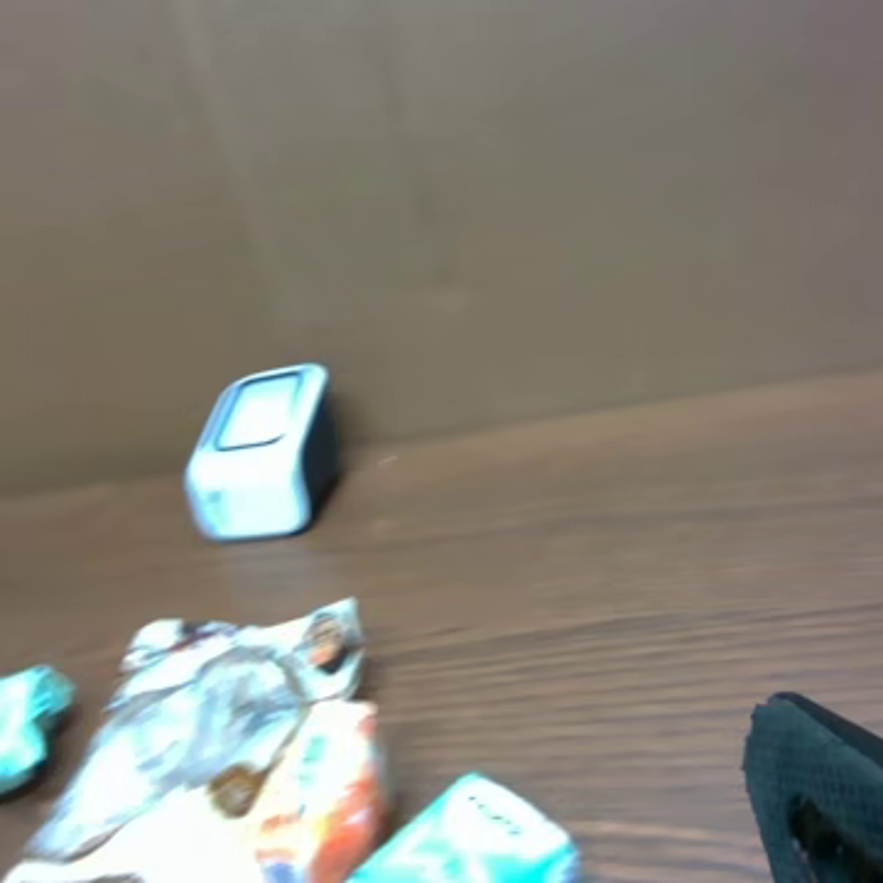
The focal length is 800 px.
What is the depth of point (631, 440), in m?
0.561
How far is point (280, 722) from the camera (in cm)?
36.5
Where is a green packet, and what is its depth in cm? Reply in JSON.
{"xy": [484, 837], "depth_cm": 27.3}
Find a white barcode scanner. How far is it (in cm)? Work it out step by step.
Pixel: (266, 454)
Edges: (189, 465), (337, 443)
Size in pixels = √((337 − 189)² + (465 − 443)²) = 150 px
Real size ≈ 11.6 cm
Depth = focal length × real size ÷ size in pixels = 800 × 11.6 ÷ 150 = 61.9 cm
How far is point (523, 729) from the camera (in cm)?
35.0
